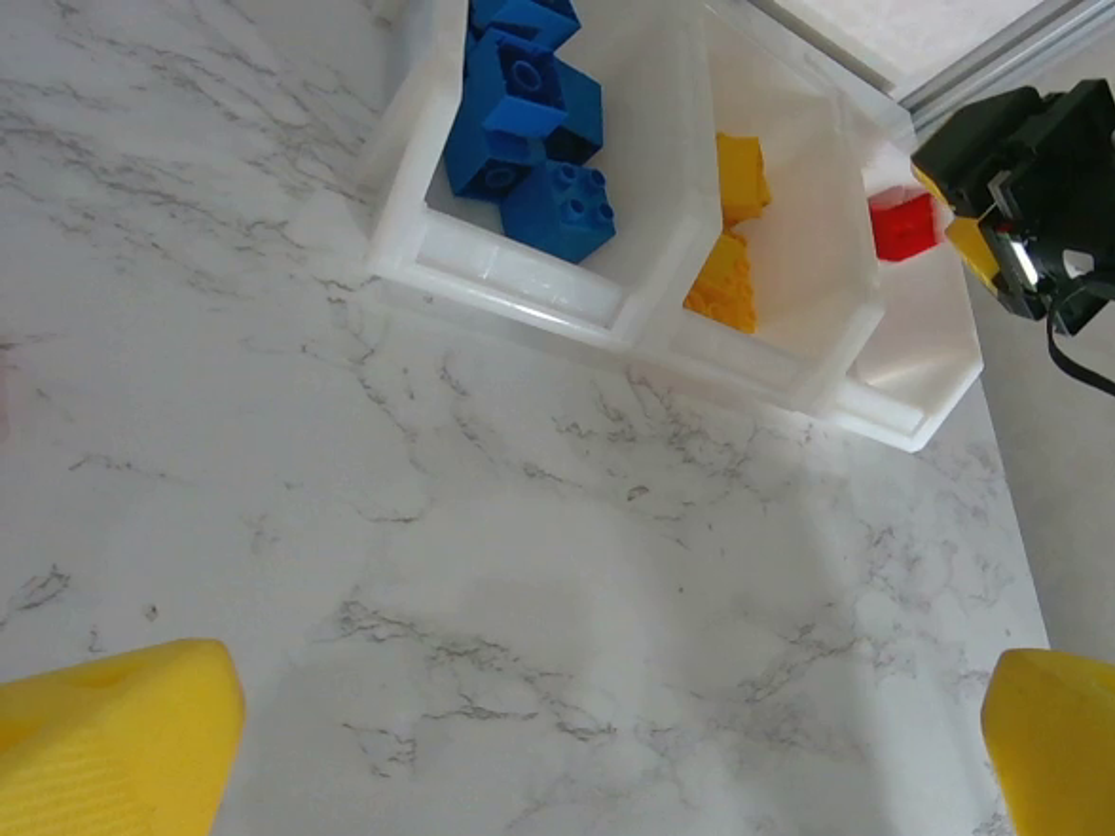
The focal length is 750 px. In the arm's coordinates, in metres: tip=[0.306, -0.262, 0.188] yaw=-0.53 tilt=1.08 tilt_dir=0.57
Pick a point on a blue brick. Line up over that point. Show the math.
Blue brick: at (486, 162)
Going straight down, the gripper lands at: (239, 717)
Offset right in the picture: about 0.047 m
Offset up in the picture: about 0.220 m
Picture right, in the arm's axes = (cos(yaw), sin(yaw)) = (cos(-0.53), sin(-0.53)) = (0.863, -0.506)
Picture up, in the arm's axes = (-sin(yaw), cos(yaw)) = (0.506, 0.863)
Move = offset right * picture right + offset up * picture up = 0.047 * (0.863, -0.506) + 0.220 * (0.506, 0.863) = (0.152, 0.166) m
Target = tip + move = (0.306, -0.262) + (0.152, 0.166) = (0.458, -0.096) m
Length of the move = sqrt(0.152^2 + 0.166^2) = 0.225 m
Lined up before moving (within 0.02 m)? 0.225 >= 0.02, so no
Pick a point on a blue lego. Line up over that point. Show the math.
Blue lego: at (558, 213)
Going straight down, the gripper lands at: (239, 717)
Offset right in the picture: about 0.077 m
Offset up in the picture: about 0.201 m
Picture right, in the arm's axes = (cos(yaw), sin(yaw)) = (cos(-0.53), sin(-0.53)) = (0.863, -0.506)
Picture up, in the arm's axes = (-sin(yaw), cos(yaw)) = (0.506, 0.863)
Move = offset right * picture right + offset up * picture up = 0.077 * (0.863, -0.506) + 0.201 * (0.506, 0.863) = (0.168, 0.135) m
Target = tip + move = (0.306, -0.262) + (0.168, 0.135) = (0.474, -0.127) m
Length of the move = sqrt(0.168^2 + 0.135^2) = 0.216 m
Lined up before moving (within 0.02 m)? 0.216 >= 0.02, so no
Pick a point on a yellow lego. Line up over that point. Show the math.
Yellow lego: at (740, 152)
Going straight down, the gripper lands at: (239, 717)
Offset right in the picture: about 0.200 m
Offset up in the picture: about 0.312 m
Picture right, in the arm's axes = (cos(yaw), sin(yaw)) = (cos(-0.53), sin(-0.53)) = (0.863, -0.506)
Picture up, in the arm's axes = (-sin(yaw), cos(yaw)) = (0.506, 0.863)
Move = offset right * picture right + offset up * picture up = 0.200 * (0.863, -0.506) + 0.312 * (0.506, 0.863) = (0.330, 0.168) m
Target = tip + move = (0.306, -0.262) + (0.330, 0.168) = (0.636, -0.094) m
Length of the move = sqrt(0.330^2 + 0.168^2) = 0.370 m
Lined up before moving (within 0.02 m)? 0.370 >= 0.02, so no
